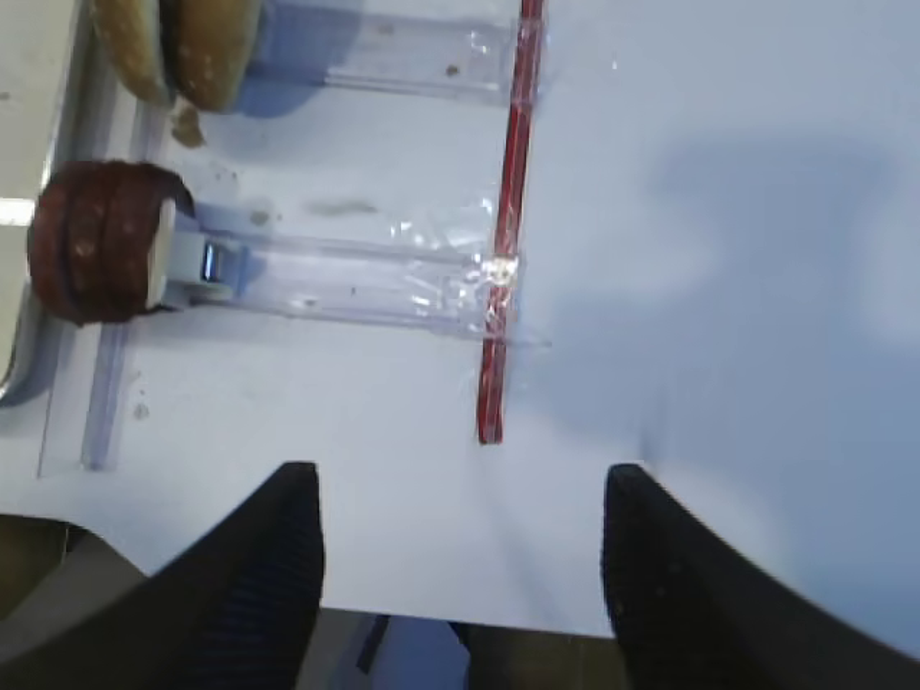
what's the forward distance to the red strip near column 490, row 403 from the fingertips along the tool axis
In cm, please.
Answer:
17.1 centimeters in the pointing direction.
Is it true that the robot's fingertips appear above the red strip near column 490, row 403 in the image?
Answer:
No.
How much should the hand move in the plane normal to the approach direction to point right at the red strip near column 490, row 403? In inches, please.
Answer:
It's 0.5 inches right and 2.8 inches down in the gripper's frame.
